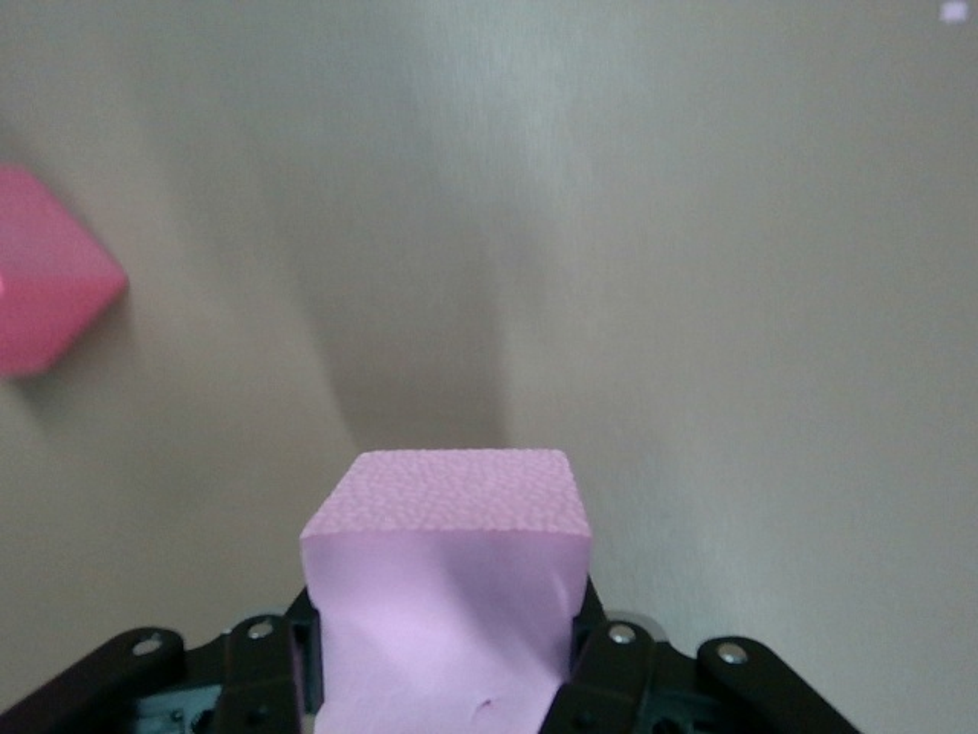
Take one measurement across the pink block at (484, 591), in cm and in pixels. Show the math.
Actual size ~ 5.8 cm
Endpoints: (309, 591), (584, 591)
Size in pixels = 584 - 309 = 275 px
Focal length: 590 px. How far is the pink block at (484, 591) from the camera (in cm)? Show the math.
Depth = focal length * actual size / size in pixels = 590 * 5.8 / 275 = 12.4 cm
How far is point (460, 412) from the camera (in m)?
0.249
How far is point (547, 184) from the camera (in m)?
0.232
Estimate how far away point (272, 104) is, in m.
0.233
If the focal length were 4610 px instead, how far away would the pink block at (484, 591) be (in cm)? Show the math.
Depth = focal length * actual size / size in pixels = 4610 * 5.8 / 275 = 97.2 cm
